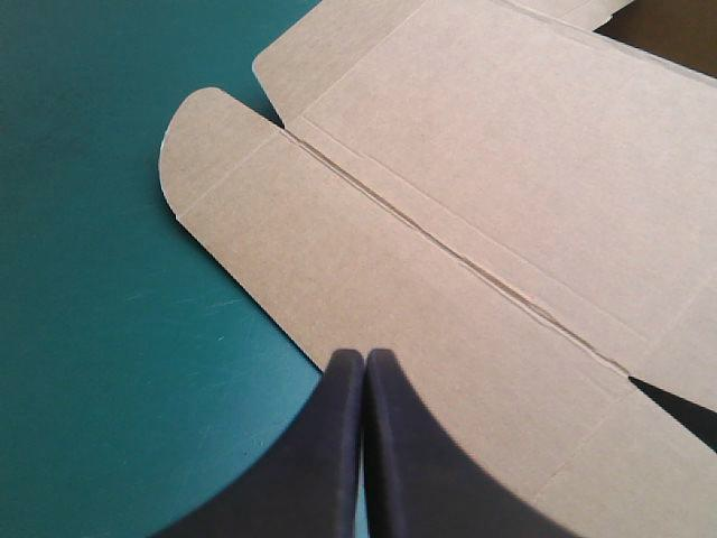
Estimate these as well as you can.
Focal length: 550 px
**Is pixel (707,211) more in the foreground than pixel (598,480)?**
no

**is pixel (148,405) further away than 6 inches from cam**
yes

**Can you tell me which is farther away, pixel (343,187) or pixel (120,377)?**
pixel (343,187)

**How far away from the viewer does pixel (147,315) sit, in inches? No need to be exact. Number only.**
13

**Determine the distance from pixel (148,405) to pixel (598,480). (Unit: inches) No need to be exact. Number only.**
9

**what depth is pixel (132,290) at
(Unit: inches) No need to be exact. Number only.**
14

